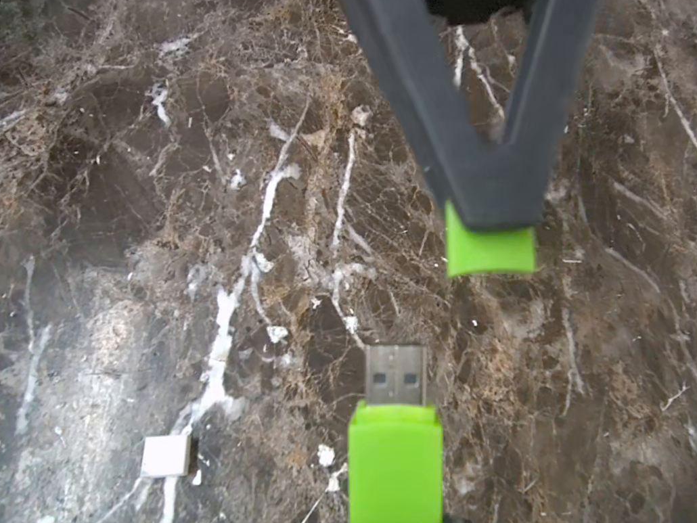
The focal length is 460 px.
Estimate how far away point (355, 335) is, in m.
0.24
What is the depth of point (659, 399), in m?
0.26
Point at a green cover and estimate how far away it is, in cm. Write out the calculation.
Position in the image: (394, 435)
Opposite edges: (348, 517), (442, 516)
Size in pixels = sqrt((442 - 348)^2 + (517 - 516)^2) = 94 px
Actual size: about 1.8 cm
Distance = focal length * actual size / size in pixels = 460 * 1.8 / 94 = 8.8 cm
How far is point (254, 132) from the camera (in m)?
0.28
